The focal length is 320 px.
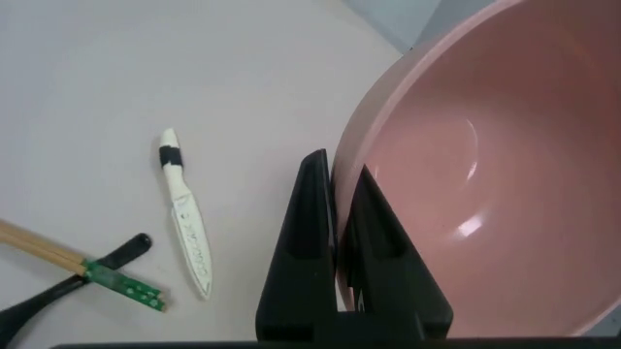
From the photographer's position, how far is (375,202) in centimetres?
9.1

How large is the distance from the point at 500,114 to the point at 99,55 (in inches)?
19.46

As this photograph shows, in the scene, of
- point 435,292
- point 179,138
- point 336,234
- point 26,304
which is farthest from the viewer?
point 179,138

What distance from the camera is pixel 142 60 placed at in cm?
45.9

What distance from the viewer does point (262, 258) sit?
1.095ft

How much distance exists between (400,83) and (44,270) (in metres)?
0.310

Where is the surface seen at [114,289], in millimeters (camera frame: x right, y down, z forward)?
(-152, 87, 252)

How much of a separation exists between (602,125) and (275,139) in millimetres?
366

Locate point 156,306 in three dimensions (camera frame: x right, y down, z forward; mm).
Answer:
(-120, 102, 254)

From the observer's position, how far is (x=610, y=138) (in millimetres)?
133

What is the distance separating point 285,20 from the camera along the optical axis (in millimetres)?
672

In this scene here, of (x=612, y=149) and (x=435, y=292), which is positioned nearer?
(x=435, y=292)

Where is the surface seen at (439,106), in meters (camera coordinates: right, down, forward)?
(0.057, -0.032, 0.136)

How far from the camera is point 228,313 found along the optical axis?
28.9cm

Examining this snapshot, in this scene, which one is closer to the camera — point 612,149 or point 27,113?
point 612,149

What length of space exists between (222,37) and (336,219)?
0.580 meters

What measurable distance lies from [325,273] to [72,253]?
0.286 metres

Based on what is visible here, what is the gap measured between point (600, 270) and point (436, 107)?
3.91 inches

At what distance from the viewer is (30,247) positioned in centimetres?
25.5

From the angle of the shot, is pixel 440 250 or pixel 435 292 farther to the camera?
pixel 440 250

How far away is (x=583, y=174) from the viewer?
0.142 metres

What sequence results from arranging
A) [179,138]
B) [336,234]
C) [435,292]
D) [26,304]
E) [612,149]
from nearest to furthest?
[435,292] < [336,234] < [612,149] < [26,304] < [179,138]

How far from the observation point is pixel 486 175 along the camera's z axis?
0.153 m
